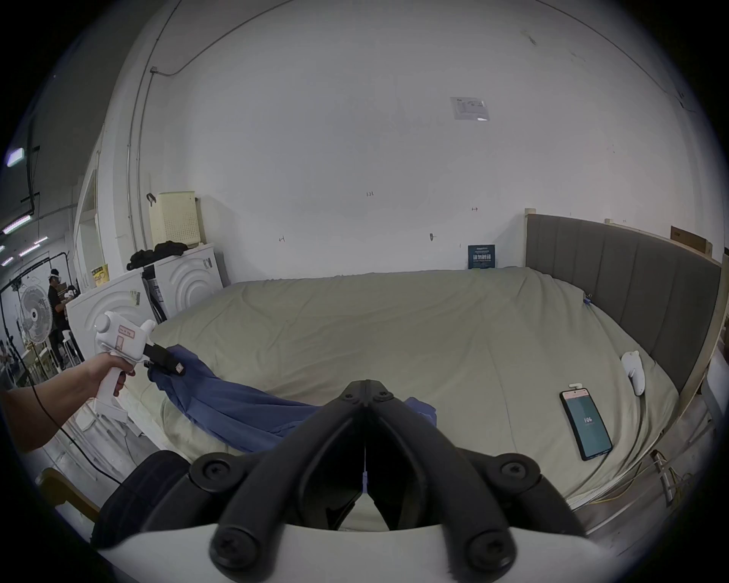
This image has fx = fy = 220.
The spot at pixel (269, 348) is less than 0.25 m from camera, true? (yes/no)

No

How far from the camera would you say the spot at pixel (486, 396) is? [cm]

Roughly 34 cm

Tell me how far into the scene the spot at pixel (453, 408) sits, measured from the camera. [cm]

Roughly 34 cm

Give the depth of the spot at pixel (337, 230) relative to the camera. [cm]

Roughly 132 cm

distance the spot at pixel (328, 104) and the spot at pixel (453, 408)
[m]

Roughly 1.61 m

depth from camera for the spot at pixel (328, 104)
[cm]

Roughly 102 cm

